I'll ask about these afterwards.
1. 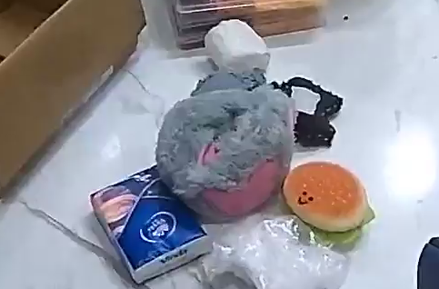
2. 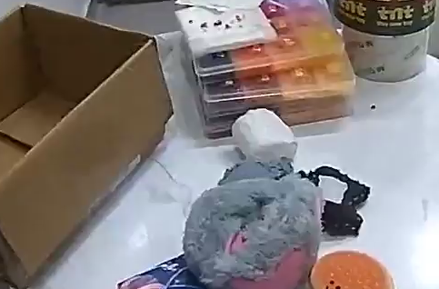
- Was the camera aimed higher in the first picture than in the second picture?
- no
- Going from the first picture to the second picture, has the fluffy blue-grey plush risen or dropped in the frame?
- dropped
